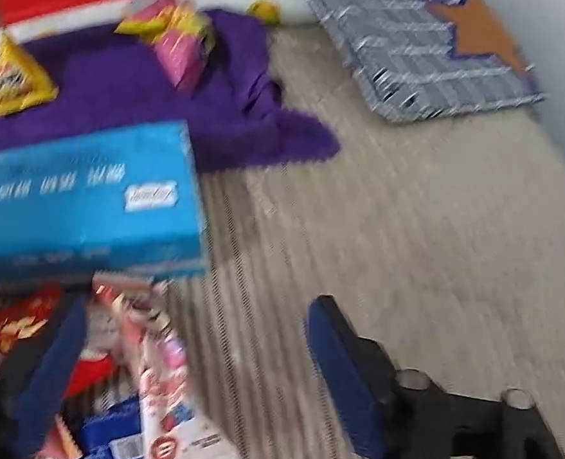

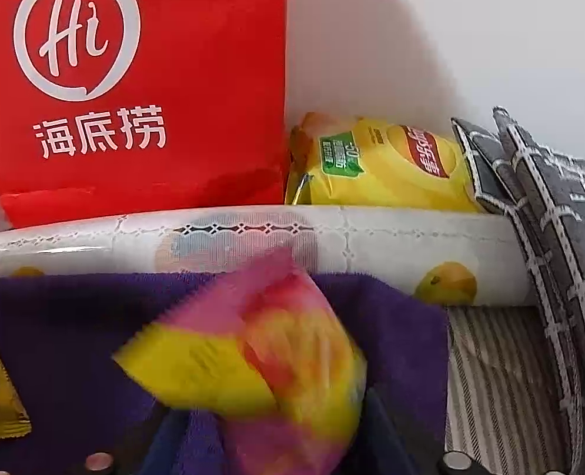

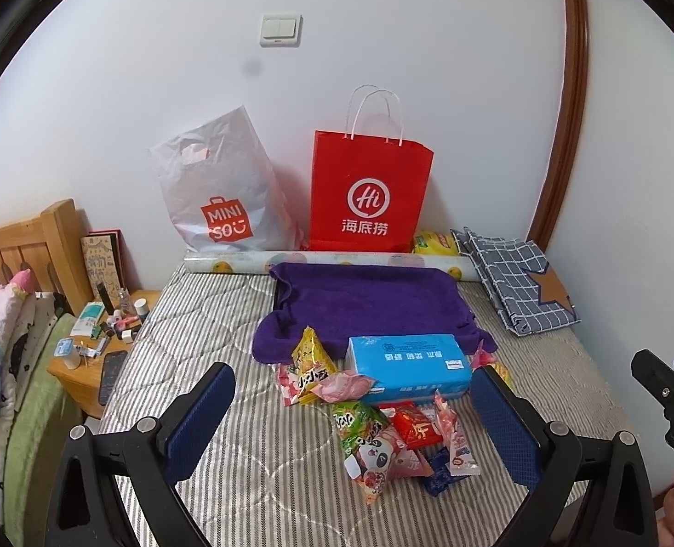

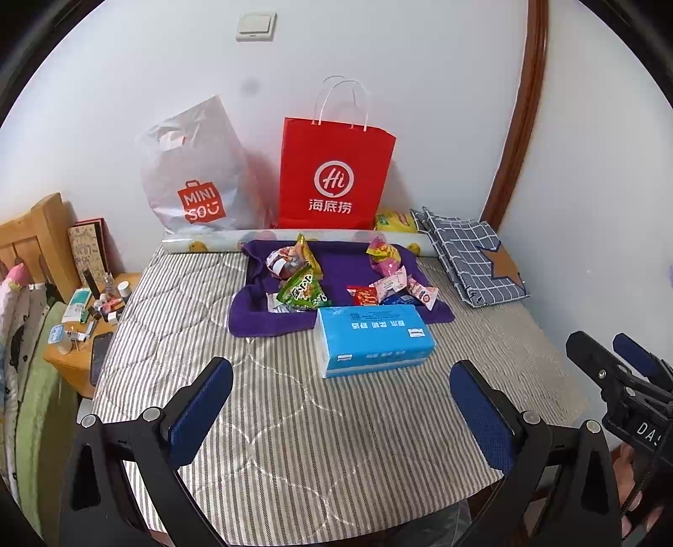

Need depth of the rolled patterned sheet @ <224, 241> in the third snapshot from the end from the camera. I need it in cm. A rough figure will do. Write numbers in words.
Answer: Eighteen centimetres.
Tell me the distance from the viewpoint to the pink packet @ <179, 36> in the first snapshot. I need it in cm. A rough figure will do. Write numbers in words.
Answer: Thirty centimetres.
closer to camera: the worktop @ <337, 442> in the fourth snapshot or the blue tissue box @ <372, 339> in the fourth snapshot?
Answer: The worktop.
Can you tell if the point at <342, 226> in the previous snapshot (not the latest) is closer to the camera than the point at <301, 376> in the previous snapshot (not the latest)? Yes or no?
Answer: No.
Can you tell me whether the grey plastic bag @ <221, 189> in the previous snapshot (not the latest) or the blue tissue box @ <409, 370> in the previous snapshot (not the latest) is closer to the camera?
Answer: The blue tissue box.
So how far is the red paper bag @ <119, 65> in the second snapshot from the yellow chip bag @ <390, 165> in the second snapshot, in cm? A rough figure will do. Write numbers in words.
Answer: Eighteen centimetres.
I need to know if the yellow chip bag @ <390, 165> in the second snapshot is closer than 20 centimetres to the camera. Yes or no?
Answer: No.
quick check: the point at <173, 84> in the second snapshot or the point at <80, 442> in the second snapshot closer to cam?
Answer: The point at <80, 442> in the second snapshot.
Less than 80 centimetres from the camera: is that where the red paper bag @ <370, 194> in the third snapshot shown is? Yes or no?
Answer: Yes.
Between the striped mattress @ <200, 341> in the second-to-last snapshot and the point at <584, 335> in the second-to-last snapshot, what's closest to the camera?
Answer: The striped mattress @ <200, 341> in the second-to-last snapshot.
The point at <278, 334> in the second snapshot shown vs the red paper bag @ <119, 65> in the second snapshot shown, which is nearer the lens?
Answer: The point at <278, 334> in the second snapshot shown.
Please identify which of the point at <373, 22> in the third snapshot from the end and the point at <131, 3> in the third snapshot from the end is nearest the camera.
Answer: The point at <131, 3> in the third snapshot from the end.
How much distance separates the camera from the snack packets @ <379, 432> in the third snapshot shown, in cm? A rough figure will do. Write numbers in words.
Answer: Twenty-six centimetres.
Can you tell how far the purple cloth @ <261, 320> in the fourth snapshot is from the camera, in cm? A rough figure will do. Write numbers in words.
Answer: Thirty-six centimetres.
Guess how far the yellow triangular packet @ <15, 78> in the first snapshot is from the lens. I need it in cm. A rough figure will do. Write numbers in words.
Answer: Twenty-nine centimetres.
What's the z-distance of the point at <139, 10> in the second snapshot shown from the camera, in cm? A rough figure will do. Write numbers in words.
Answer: Fourteen centimetres.
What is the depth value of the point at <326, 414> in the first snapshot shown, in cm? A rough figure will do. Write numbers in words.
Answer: Twenty centimetres.
